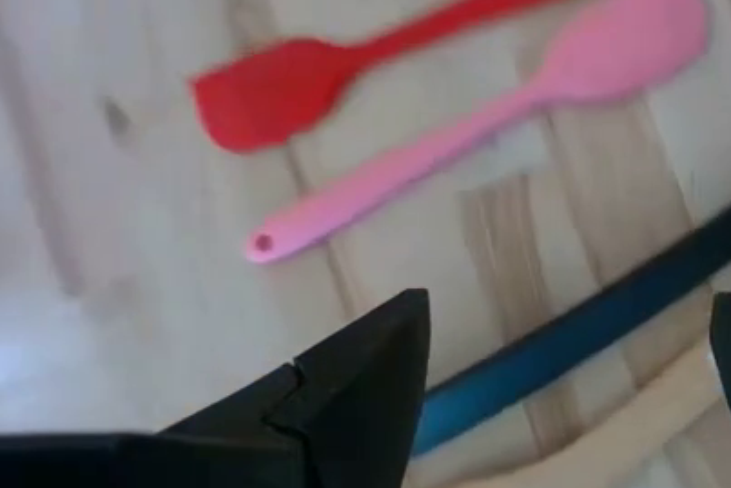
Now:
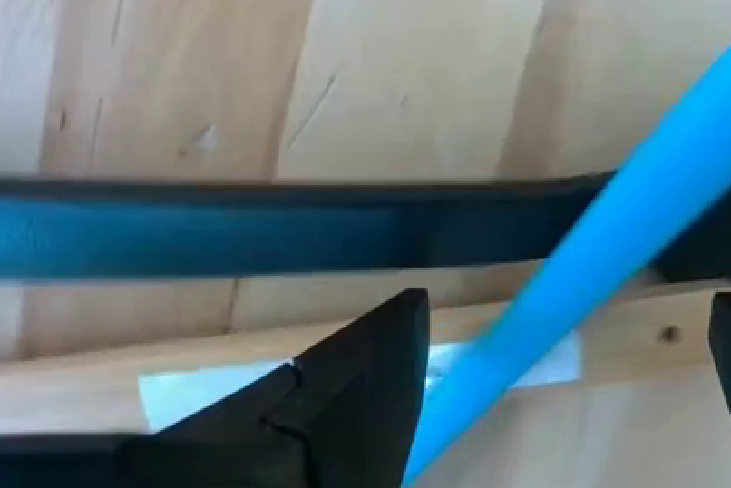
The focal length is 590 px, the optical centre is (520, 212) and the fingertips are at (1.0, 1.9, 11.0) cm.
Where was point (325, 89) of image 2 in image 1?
[692, 178]
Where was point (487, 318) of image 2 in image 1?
out of view
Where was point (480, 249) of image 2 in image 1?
out of view
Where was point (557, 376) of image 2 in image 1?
out of view
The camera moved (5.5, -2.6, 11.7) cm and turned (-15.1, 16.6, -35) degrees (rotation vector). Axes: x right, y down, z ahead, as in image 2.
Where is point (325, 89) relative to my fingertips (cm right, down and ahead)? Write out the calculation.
Match in image 1: (692, 178)
Lens distortion: small
Without the rotation = (692, 178) rotated by (15.1, -16.6, 35) degrees = (563, 85)
Parallax in x = 563 - 325 = 238 px
Pixels from centre = 563 - 520 = 43 px
Depth = (focal length * move right - pixels from centre * move ahead) / parallax = (590 * 5.5 - 43 * 11.7) / 238 = (3245 - 503.1) / 238 = 2741.9 / 238 = 11.5 cm
Right of the camera = (x - centre x) * depth / focal length = (325 - 520) * 11.5 / 590 = -3.8 cm
Down from the camera = (y - centre y) * depth / focal length = (89 - 212) * 11.5 / 590 = -2.4 cm
From the fingertips = (right, down, depth) - fingertips = (-3.8, -2.4, 11.5) - (1.0, 1.9, 11.0) = (-4.8, -4.3, 0.5) cm
Is that point where the fingertips would close? no
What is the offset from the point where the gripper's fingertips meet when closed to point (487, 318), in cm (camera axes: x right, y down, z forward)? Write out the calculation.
Match in image 1: out of view, so can't triangulate
Depth by eye: about 12.1 cm
Right of the camera = (x - centre x) * depth / focal length = (487 - 520) * 12.1 / 590 = -0.7 cm
Down from the camera = (y - centre y) * depth / focal length = (318 - 212) * 12.1 / 590 = 2.2 cm
From the fingertips = (right, down, depth) - fingertips = (-0.7, 2.2, 12.1) - (1.0, 1.9, 11.0) = (-1.7, 0.3, 1.1) cm
Is that point where the fingertips would close? maybe
